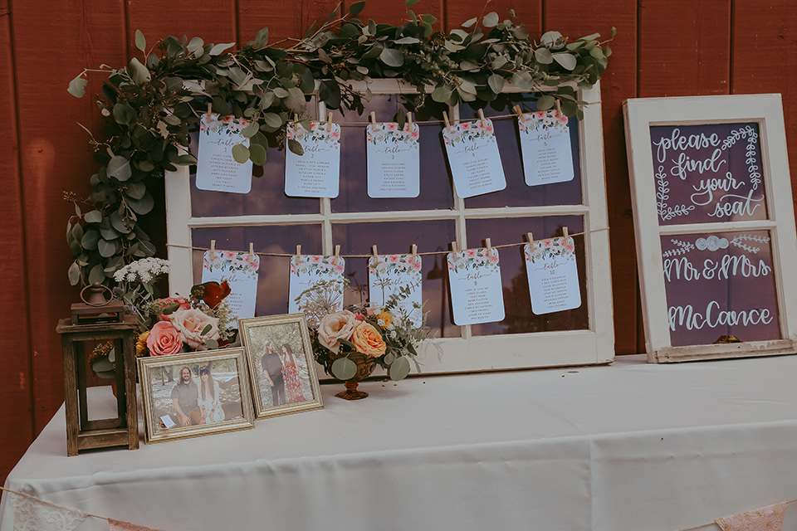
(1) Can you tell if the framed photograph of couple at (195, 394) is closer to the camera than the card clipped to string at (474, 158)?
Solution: Yes
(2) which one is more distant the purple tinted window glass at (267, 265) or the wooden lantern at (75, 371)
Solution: That would be the purple tinted window glass.
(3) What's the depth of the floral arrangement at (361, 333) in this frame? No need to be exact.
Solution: That's 160 cm.
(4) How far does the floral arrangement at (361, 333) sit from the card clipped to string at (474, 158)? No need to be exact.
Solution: It comes to 53 cm.
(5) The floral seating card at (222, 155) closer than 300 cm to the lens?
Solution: Yes
